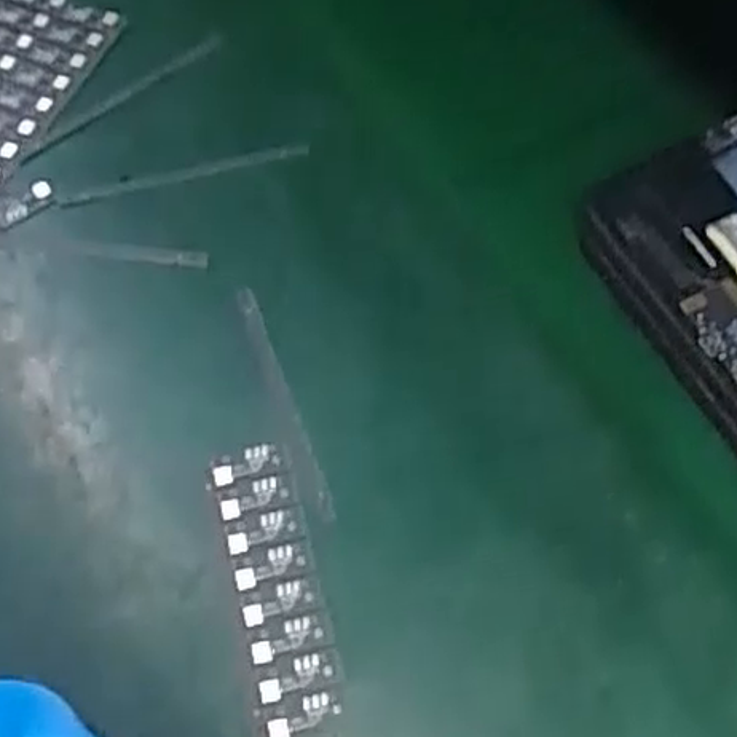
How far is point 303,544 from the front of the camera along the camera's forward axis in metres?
0.36

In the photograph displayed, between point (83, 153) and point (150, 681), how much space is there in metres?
0.20

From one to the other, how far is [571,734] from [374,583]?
76 millimetres

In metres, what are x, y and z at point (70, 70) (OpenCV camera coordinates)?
(-0.116, -0.117, 0.461)

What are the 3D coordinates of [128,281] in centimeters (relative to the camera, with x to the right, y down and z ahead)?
(-8.6, -3.1, 41.6)

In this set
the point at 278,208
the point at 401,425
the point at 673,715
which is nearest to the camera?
the point at 673,715

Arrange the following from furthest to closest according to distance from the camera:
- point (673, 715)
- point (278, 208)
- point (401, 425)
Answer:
point (278, 208), point (401, 425), point (673, 715)

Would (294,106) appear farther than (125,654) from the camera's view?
Yes

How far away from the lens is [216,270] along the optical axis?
1.350ft

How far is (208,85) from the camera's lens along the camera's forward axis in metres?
0.45

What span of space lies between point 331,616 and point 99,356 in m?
0.13

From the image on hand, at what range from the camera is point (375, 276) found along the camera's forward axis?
16.29 inches

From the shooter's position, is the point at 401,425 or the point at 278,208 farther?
the point at 278,208

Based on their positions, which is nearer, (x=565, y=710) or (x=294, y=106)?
(x=565, y=710)

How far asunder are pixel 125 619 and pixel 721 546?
0.19 meters

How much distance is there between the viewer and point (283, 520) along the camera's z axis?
1.194 ft

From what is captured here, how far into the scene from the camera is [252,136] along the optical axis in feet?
1.49

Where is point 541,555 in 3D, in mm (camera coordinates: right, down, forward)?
(55, 60, 355)

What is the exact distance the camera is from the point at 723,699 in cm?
33.2

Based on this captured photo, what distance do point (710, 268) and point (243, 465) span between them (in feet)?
0.56

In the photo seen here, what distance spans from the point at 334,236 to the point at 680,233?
0.13m

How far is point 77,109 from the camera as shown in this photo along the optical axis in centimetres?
44.6

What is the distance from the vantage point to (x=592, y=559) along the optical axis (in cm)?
35.4
